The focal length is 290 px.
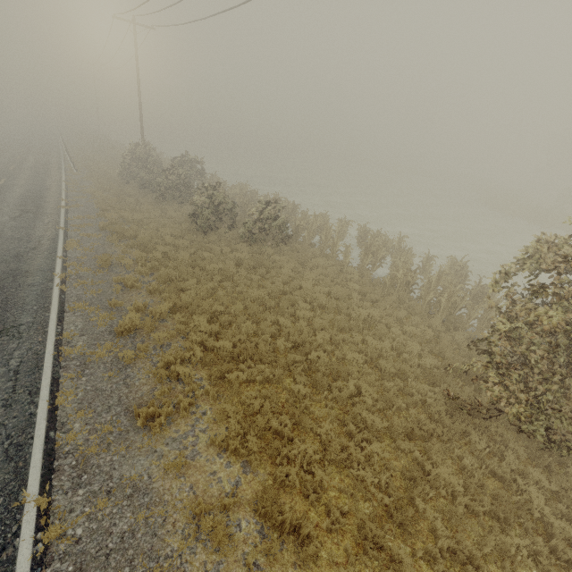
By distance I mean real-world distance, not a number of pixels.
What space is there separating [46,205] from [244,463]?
67.7 feet

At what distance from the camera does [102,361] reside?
802cm

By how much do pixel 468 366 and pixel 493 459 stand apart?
6.97ft

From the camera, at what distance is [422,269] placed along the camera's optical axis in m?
16.3

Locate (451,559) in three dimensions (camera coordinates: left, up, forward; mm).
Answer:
(-3023, -4995, 5215)

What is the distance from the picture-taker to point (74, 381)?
734cm

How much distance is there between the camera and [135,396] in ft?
23.6

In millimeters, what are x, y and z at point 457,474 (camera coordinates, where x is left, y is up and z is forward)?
(-3955, -4348, 6609)

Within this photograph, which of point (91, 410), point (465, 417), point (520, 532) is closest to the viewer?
point (520, 532)

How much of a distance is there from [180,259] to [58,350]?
256 inches

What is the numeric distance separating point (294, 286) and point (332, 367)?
4969 mm

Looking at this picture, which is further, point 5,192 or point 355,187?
point 355,187

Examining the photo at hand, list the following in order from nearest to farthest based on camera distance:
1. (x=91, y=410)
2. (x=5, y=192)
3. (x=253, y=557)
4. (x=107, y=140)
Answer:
(x=253, y=557) → (x=91, y=410) → (x=5, y=192) → (x=107, y=140)

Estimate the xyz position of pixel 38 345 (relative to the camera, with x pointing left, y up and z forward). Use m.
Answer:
(6.94, -1.67, 8.03)

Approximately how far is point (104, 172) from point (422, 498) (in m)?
34.4

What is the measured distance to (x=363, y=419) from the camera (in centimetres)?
725

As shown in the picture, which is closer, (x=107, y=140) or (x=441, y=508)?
(x=441, y=508)

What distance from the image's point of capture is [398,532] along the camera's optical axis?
5.50m

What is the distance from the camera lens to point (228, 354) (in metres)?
8.77

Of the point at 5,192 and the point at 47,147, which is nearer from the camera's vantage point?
the point at 5,192
